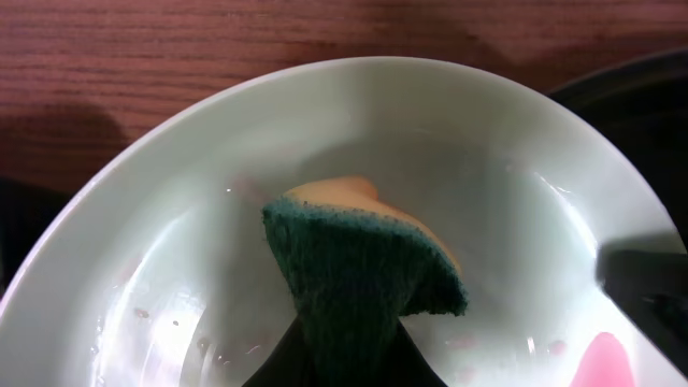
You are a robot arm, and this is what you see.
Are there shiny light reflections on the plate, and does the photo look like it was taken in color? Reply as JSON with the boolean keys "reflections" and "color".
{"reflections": true, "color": true}
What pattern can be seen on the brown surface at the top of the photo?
It has dark wood grain lines running roughly from side to side.
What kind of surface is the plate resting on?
a reddish-brown wooden surface
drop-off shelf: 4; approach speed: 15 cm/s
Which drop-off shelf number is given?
The drop-off shelf given is number 4.
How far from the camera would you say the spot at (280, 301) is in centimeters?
The spot at (280, 301) sits about 11.8 cm away.
